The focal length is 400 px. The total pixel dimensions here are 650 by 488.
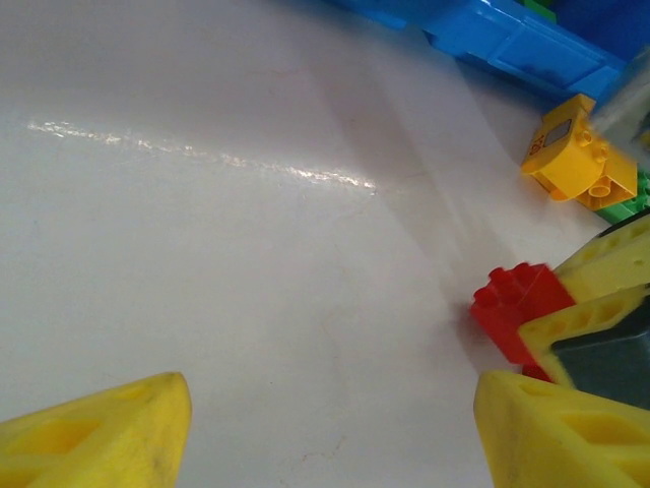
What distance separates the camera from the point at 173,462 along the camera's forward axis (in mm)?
86

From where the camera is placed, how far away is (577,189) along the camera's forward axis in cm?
25.9

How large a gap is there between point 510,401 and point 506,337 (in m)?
0.136

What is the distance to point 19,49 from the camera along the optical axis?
0.172 m

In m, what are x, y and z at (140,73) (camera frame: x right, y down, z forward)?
(-0.089, -0.082, 0.190)

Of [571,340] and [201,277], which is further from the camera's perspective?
[201,277]

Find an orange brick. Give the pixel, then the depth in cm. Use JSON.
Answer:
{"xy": [574, 158], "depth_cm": 24.7}

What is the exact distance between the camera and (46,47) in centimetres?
17.6

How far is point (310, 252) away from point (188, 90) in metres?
0.101

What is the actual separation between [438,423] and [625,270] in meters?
0.112

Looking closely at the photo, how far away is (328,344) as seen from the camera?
0.629ft

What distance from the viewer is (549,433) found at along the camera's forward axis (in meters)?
0.064

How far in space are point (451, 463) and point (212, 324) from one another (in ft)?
0.455

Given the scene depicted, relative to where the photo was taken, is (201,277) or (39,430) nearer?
(39,430)

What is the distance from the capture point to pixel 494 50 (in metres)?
0.249

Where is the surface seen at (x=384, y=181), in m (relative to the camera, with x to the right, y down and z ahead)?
(0.034, -0.036, 0.231)

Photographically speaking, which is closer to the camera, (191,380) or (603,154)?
(191,380)

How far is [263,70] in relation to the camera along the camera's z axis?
0.715 feet
